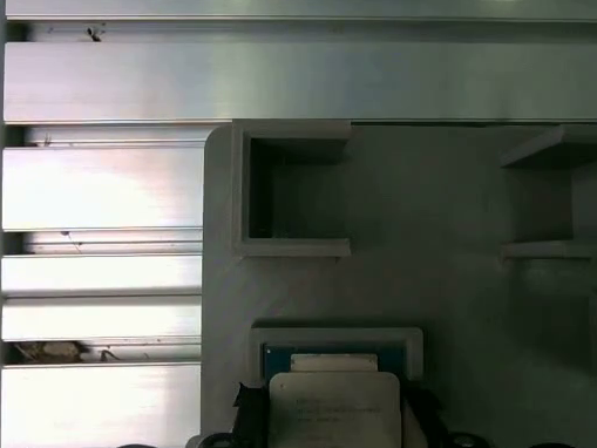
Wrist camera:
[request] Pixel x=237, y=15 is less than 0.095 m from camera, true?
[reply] No.
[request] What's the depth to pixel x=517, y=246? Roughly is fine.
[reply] Pixel x=517, y=246 sits about 16 cm away.
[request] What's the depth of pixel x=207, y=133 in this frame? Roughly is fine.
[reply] Around 18 cm.
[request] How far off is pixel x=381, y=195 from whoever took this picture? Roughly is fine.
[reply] About 17 cm from the camera.
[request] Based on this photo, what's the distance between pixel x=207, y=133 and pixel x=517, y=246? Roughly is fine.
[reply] They're about 12 cm apart.
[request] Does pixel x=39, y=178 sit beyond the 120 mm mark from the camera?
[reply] Yes.
